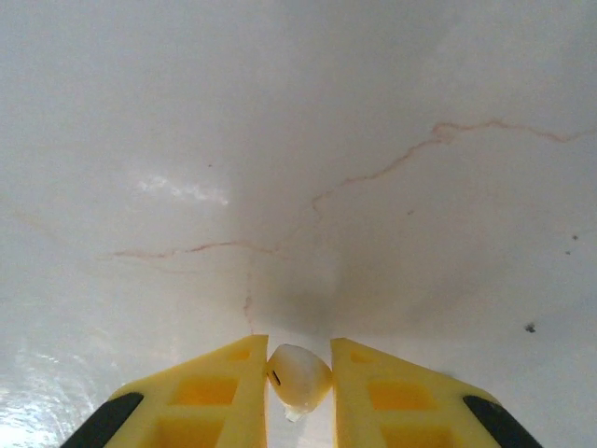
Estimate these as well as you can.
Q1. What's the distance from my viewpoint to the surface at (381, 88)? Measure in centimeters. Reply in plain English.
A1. The distance between the lens and the surface at (381, 88) is 6.6 cm.

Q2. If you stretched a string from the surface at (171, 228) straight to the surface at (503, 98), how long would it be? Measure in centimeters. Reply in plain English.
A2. The estimated distance from the surface at (503, 98) to the surface at (171, 228) is 7.4 cm.

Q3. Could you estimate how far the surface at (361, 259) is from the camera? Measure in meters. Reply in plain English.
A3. From where the picture was taken, the surface at (361, 259) is about 0.086 m away.

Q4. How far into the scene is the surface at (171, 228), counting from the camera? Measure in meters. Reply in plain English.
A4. From where the picture was taken, the surface at (171, 228) is about 0.088 m away.

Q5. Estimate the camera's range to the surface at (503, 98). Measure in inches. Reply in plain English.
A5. From the viewpoint of this photo, the surface at (503, 98) is 2.5 in away.

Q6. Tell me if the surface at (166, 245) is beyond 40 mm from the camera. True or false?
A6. True

